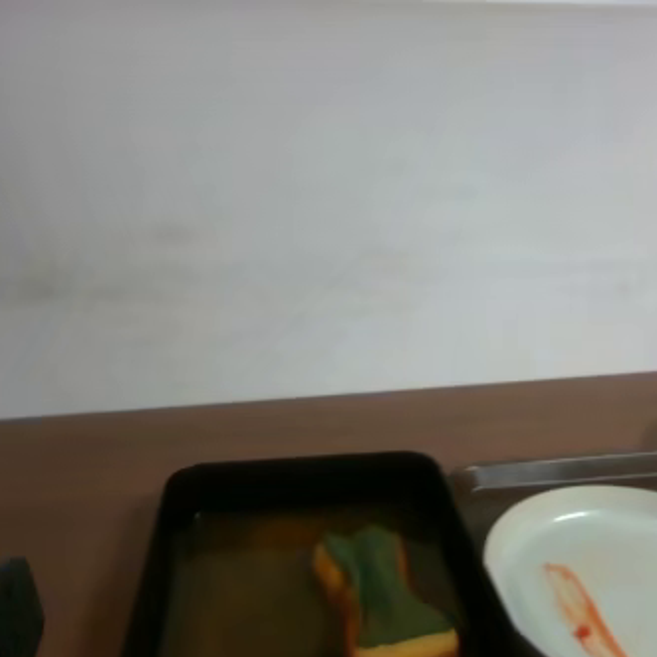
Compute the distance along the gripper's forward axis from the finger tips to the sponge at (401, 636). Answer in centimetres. 16.1 cm
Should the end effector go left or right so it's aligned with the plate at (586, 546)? right
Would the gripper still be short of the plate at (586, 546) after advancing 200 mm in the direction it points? yes
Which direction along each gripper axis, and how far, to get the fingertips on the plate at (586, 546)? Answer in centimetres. 15.0 cm to the right, 22.7 cm down, 25.7 cm forward
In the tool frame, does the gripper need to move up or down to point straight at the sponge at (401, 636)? down
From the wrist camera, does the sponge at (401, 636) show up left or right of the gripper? right
